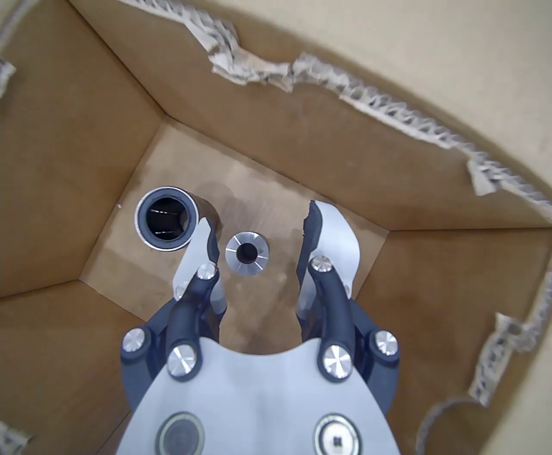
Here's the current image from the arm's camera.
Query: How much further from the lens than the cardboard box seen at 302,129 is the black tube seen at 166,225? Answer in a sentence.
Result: Subtracting the depth of the cardboard box seen at 302,129 from that of the black tube seen at 166,225 gives 5 centimetres.
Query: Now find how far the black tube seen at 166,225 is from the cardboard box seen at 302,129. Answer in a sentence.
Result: As the crow flies, the cardboard box seen at 302,129 to the black tube seen at 166,225 is 13 centimetres.
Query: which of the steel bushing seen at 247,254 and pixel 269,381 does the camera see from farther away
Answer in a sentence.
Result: For the steel bushing seen at 247,254 versus pixel 269,381, the deeper object is the steel bushing seen at 247,254.
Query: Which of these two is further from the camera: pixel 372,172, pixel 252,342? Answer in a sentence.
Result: In terms of distance to the camera, between pixel 372,172 and pixel 252,342 the larger belongs to pixel 252,342.
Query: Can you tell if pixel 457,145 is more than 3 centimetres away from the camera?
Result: yes
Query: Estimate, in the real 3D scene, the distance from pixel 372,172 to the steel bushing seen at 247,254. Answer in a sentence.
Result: The real-world distance between pixel 372,172 and the steel bushing seen at 247,254 is approximately 12 centimetres.
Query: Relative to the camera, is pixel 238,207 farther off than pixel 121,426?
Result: yes
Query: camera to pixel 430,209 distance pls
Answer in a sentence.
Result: By my estimate, pixel 430,209 is 13 centimetres from the camera.
